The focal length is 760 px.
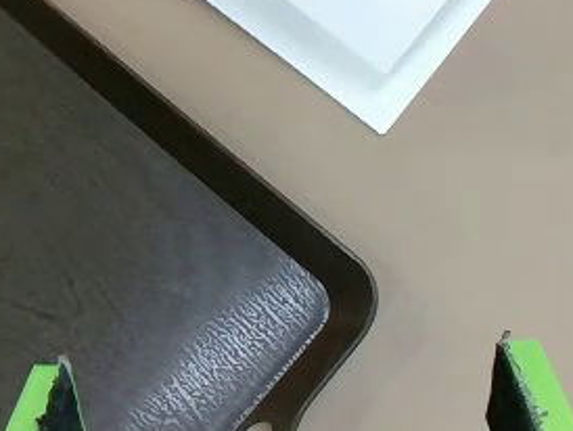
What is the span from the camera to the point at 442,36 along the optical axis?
506 mm

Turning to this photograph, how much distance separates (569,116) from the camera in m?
0.50

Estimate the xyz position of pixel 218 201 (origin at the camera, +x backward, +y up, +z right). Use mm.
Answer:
(-453, 8, -41)

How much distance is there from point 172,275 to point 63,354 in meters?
0.08

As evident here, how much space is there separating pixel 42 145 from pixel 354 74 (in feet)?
0.68

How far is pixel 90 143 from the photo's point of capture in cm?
45.5

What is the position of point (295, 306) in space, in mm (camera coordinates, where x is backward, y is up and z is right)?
(-442, -53, 6)

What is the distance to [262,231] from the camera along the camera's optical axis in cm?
45.1

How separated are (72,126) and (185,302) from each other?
5.15 inches

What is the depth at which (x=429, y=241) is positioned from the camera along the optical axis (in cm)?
46.5

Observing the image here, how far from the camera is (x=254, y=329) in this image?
0.43m

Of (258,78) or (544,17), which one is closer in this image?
(258,78)

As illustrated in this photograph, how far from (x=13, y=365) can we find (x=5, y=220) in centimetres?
8.8

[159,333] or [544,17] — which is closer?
[159,333]

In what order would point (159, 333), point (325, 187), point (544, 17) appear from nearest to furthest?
point (159, 333), point (325, 187), point (544, 17)

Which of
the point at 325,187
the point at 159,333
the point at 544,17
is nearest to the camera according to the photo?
the point at 159,333

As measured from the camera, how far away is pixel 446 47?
504 mm

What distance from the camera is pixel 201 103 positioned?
1.551 feet

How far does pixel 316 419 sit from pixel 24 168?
0.760ft

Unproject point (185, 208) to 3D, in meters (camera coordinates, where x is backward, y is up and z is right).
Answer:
(-0.450, 0.004, -0.061)

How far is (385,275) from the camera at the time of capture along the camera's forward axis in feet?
1.50

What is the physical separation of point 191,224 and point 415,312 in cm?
14.4

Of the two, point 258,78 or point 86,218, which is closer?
point 86,218
